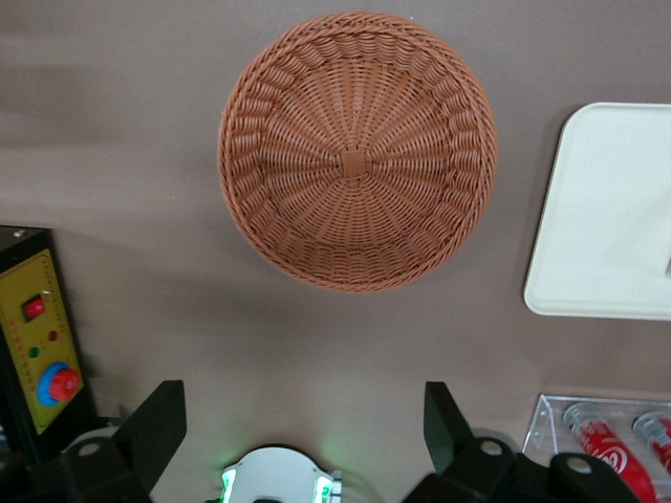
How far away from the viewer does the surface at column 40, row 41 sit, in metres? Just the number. 0.443
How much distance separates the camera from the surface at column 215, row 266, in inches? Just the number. 21.5
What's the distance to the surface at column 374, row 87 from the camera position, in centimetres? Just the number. 43.5
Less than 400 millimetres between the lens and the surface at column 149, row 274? no
